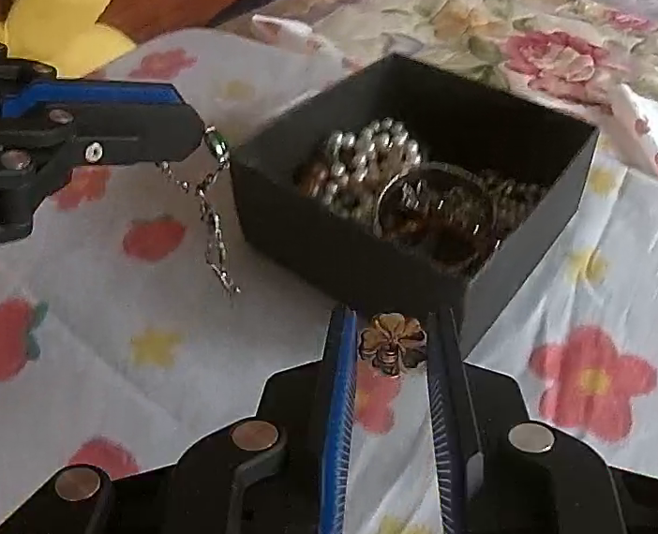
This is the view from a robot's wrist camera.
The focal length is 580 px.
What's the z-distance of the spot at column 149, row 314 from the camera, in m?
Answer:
Depth: 0.262 m.
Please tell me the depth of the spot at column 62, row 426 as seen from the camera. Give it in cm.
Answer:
22.1 cm from the camera.
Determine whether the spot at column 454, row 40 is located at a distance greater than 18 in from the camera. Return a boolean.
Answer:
true
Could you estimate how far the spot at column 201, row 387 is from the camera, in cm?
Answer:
23.4 cm.
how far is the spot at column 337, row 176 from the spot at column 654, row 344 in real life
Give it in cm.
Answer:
Close to 17.3 cm.
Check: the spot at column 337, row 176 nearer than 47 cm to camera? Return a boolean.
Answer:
true
